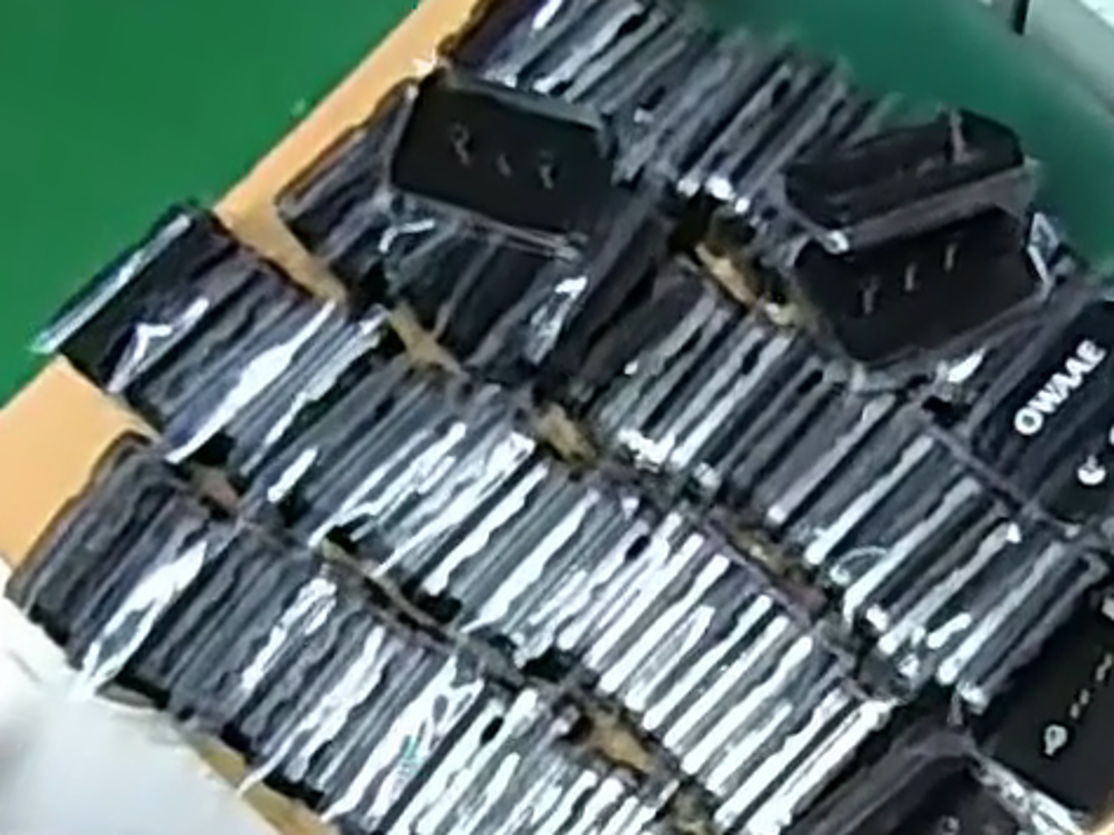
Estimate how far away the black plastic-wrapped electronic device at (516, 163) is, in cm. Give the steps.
Endpoints: (401, 127), (614, 199)
True size ≈ 9.2 cm
Apparent size = √((614 - 401)² + (199 - 127)²) = 225 px
Focal length ≈ 1630 px
Depth = focal length × true size / apparent size = 1630 × 9.2 / 225 = 66.6 cm
